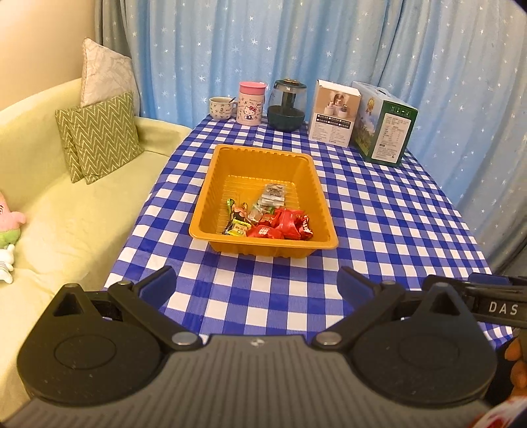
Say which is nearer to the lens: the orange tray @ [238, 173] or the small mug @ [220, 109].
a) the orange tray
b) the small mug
a
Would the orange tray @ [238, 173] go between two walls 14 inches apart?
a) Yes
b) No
a
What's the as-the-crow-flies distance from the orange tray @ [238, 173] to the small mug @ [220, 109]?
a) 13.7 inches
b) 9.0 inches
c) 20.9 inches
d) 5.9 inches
a
